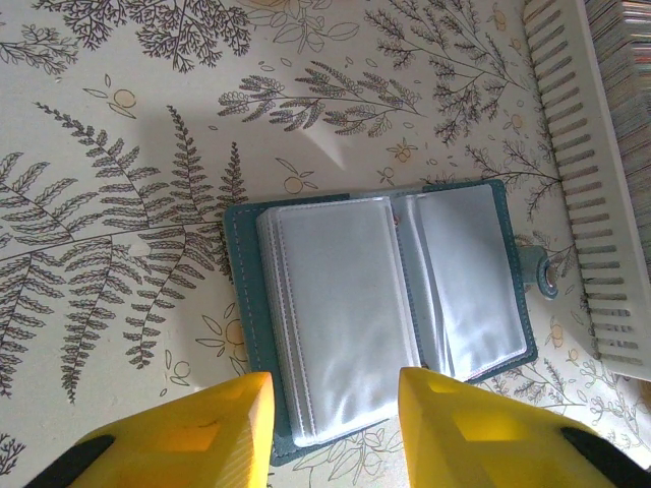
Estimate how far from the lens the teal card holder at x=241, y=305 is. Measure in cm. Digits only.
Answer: 15.5
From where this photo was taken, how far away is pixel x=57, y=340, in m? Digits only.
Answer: 0.132
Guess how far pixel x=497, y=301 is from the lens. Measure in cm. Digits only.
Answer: 21.0
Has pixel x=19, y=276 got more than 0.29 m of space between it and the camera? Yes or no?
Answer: no
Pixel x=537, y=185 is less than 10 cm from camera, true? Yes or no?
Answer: no
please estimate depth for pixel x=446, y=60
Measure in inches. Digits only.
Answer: 9.0
